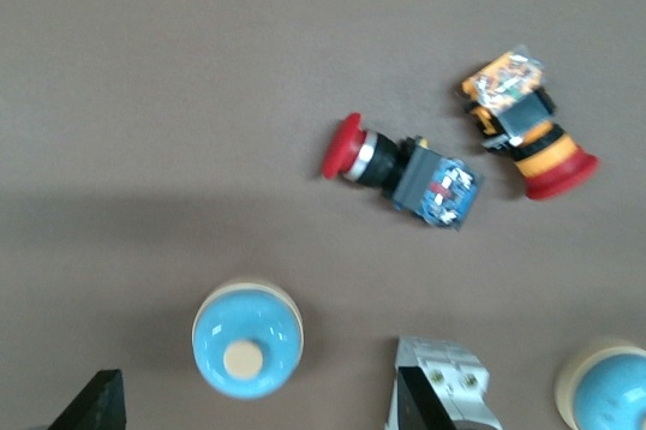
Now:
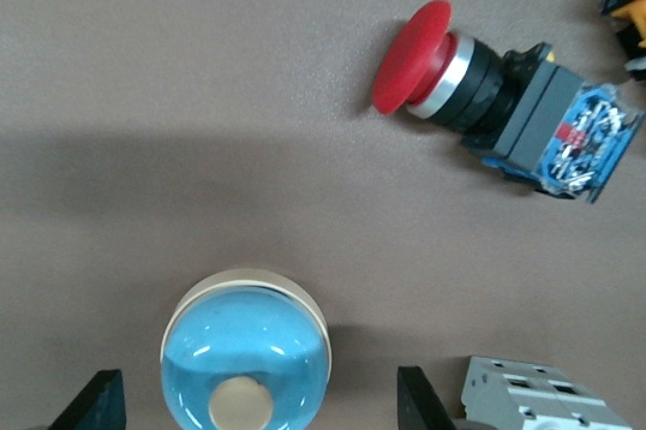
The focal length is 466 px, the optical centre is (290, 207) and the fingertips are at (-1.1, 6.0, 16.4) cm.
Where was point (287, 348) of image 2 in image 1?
[273, 325]
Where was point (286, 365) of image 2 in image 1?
[272, 335]
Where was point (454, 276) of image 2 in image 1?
[383, 280]
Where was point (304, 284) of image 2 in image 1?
[285, 287]
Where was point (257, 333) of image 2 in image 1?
[254, 316]
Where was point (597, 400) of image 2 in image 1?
[473, 359]
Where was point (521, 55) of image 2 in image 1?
[411, 141]
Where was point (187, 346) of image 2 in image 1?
[210, 324]
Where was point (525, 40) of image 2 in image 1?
[420, 129]
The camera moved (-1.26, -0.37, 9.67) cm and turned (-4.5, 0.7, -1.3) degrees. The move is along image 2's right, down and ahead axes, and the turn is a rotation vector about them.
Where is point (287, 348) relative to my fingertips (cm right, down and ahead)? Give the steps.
Same point in image 1: (273, 325)
Lens distortion: small
With the camera's turn undone = (273, 325) rotated by (4.5, -0.7, 1.3) degrees = (265, 286)
Parallax in y = 286 - 348 = -62 px
Pixels from centre = 286 - 207 = 79 px
Depth = (focal length * move down - pixels from centre * move ahead) / parallax = (466 * (-0.37) - 79 * 9.67) / (-62) = (-172.42 - 763.93) / (-62) = -936.35 / (-62) = 15.1 cm
Right of the camera = (x - centre x) * depth / focal length = (287 - 290) * 15.1 / 466 = -0.1 cm
Down from the camera = (y - centre y) * depth / focal length = (348 - 207) * 15.1 / 466 = 4.6 cm
Offset = (right, down, depth) - fingertips = (-0.1, 4.6, 15.1) - (-1.1, 6.0, 16.4) = (1.0, -1.4, -1.3) cm
If I closed now, would that point be between the fingertips? maybe
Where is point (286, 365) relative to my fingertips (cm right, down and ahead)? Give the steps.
Same point in image 1: (272, 335)
Lens distortion: small
With the camera's turn undone = (272, 335) rotated by (4.5, -0.7, 1.3) degrees = (264, 296)
Parallax in y = 296 - 365 = -69 px
Pixels from centre = 296 - 207 = 89 px
Depth = (focal length * move down - pixels from centre * move ahead) / parallax = (466 * (-0.37) - 89 * 9.67) / (-69) = (-172.42 - 860.63) / (-69) = -1033.05 / (-69) = 15.0 cm
Right of the camera = (x - centre x) * depth / focal length = (286 - 290) * 15.0 / 466 = -0.1 cm
Down from the camera = (y - centre y) * depth / focal length = (365 - 207) * 15.0 / 466 = 5.1 cm
Offset = (right, down, depth) - fingertips = (-0.1, 5.1, 15.0) - (-1.1, 6.0, 16.4) = (1.0, -0.9, -1.4) cm
If I closed now, would that point be between the fingertips? maybe
